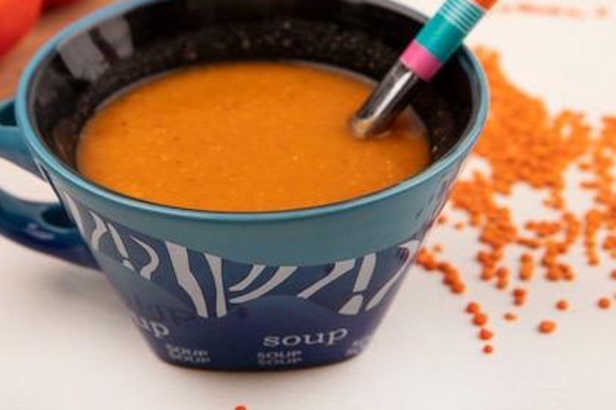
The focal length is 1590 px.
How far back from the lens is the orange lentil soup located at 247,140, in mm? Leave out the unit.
461

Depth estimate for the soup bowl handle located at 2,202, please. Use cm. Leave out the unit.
47.6

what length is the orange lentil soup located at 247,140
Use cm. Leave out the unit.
10.1

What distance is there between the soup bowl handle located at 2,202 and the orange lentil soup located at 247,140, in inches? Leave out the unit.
3.0

